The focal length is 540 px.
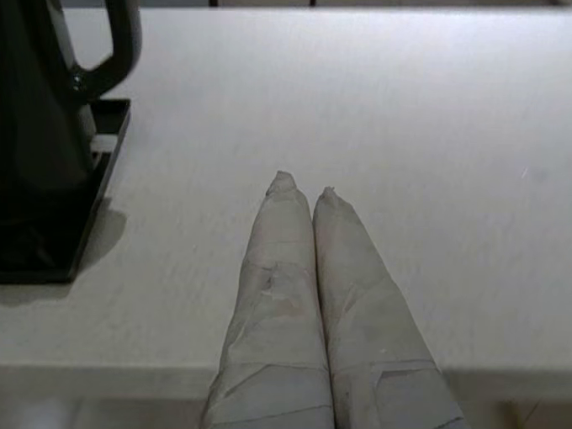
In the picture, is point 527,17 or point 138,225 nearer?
point 138,225

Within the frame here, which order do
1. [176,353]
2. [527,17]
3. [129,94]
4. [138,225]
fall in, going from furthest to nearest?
1. [527,17]
2. [129,94]
3. [138,225]
4. [176,353]

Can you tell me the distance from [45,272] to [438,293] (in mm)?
281

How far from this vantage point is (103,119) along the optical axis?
53.6 centimetres

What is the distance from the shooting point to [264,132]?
21.07 inches

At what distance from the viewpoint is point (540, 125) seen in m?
0.551

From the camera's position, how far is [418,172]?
1.613 feet

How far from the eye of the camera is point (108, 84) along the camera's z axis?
0.393 metres

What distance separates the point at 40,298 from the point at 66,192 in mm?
95

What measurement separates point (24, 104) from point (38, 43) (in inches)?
1.69

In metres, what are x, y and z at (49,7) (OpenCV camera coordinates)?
(-0.158, -0.137, 0.362)

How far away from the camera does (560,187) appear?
48.0 centimetres

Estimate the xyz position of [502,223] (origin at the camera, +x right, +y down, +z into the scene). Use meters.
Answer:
(0.174, 0.008, 0.443)

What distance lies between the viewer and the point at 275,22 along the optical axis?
0.726 metres

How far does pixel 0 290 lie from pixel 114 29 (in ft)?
0.659

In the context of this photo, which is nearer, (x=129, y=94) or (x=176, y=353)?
(x=176, y=353)

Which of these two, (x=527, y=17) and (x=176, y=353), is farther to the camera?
(x=527, y=17)

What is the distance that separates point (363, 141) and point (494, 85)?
0.189 meters

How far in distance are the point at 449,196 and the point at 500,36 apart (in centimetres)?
34.5

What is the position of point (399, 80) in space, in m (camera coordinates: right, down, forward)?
(0.125, -0.149, 0.620)

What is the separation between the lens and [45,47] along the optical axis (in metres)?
0.366

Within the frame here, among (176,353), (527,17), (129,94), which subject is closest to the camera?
(176,353)

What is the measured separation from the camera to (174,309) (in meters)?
0.370
